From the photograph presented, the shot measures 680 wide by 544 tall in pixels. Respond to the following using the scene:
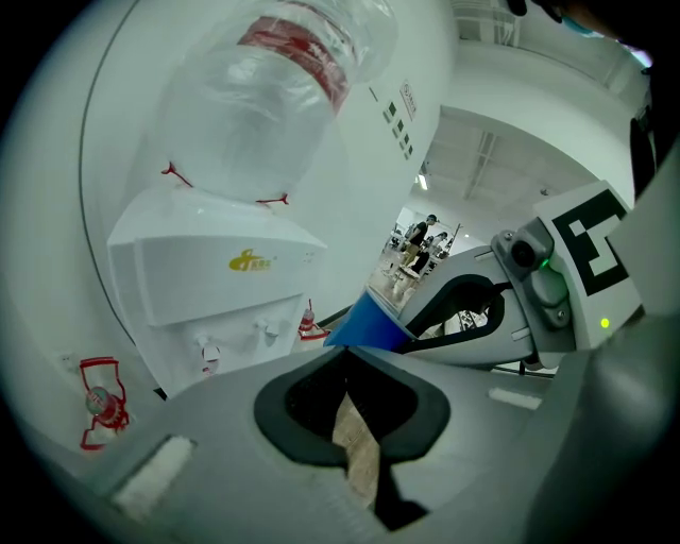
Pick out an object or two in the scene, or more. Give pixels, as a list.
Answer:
- upturned bottle (266, 95)

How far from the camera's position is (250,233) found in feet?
0.55

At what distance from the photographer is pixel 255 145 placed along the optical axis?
0.15m

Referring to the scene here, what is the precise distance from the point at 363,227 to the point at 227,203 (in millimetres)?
837

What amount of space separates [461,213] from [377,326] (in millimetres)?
5628

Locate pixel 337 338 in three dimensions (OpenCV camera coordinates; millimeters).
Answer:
(-3, 63, 139)

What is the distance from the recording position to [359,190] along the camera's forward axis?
723 mm

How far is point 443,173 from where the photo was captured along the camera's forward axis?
144.36 inches

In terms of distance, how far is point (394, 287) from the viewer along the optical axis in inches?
112.17

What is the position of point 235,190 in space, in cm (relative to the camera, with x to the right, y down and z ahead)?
(-14.8, -11.0, 18.8)

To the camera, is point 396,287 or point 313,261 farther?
point 396,287

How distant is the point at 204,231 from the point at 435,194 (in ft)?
18.64

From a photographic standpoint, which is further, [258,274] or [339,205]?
[339,205]

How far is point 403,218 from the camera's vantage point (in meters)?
4.47

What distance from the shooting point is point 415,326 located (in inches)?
4.52

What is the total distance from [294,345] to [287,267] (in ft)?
1.49

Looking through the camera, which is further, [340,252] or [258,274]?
[340,252]

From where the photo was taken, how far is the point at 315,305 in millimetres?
981
